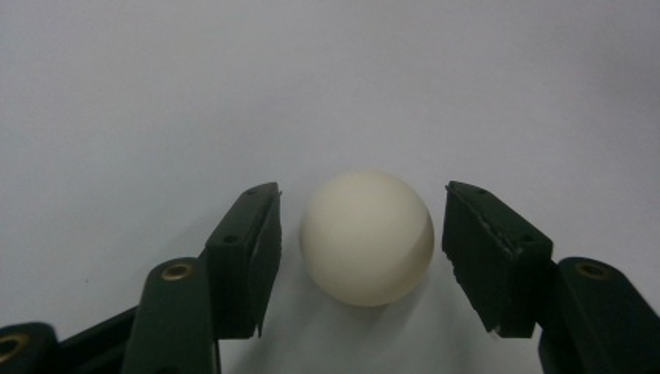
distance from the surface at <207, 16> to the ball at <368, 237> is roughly 18 centimeters
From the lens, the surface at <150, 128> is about 14 centimeters away.
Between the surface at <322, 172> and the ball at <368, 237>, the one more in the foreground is the ball at <368, 237>.
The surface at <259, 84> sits 16 centimeters from the camera.
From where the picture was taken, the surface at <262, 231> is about 8 centimeters away.
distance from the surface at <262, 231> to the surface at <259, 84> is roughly 11 centimeters
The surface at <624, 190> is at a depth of 15 centimeters.
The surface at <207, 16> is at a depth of 19 centimeters.
